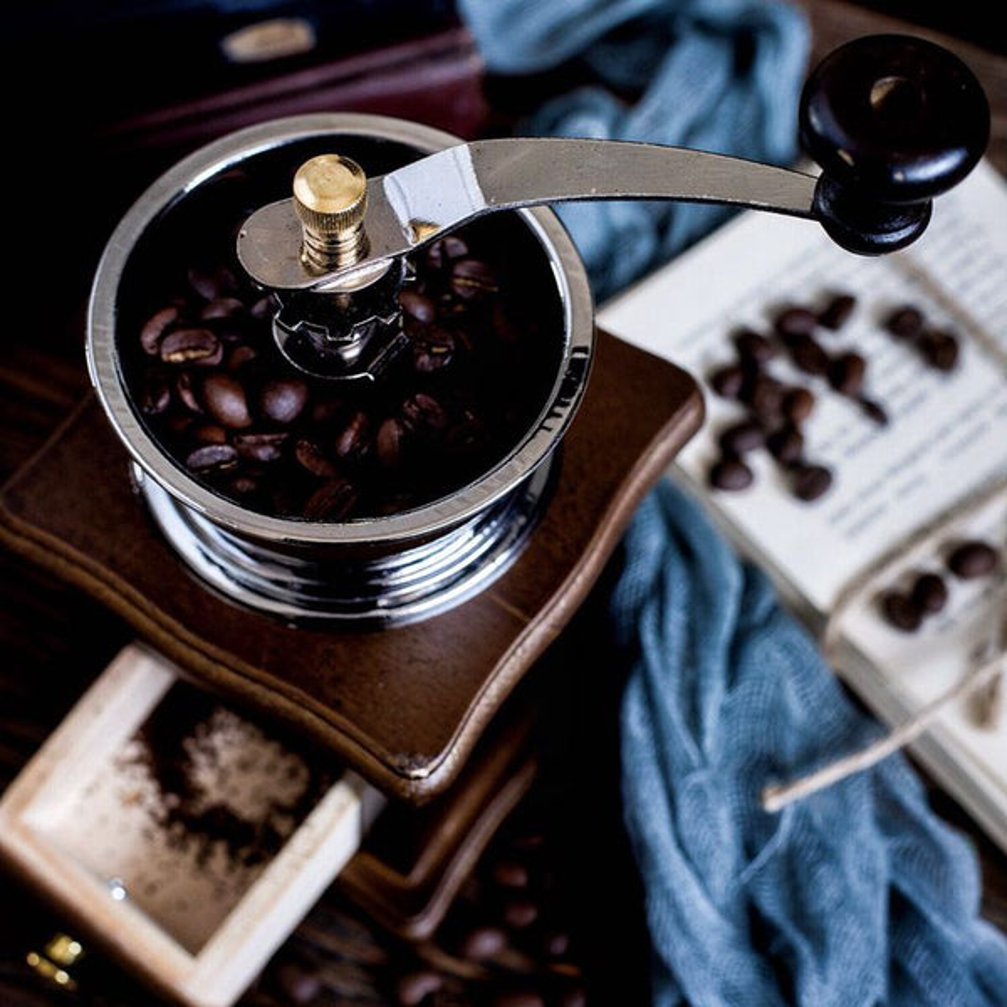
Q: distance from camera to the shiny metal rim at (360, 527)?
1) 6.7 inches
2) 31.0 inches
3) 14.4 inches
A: 3)
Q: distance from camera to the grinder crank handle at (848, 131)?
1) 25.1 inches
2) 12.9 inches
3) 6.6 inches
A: 2)
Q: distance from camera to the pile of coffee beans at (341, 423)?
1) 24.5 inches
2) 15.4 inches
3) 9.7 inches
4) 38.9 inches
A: 2)
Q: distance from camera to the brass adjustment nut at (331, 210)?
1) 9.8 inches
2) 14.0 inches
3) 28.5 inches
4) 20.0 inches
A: 2)
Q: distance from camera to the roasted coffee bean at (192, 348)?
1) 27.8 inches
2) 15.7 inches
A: 2)
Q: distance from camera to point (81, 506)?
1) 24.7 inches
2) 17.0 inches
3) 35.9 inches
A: 2)
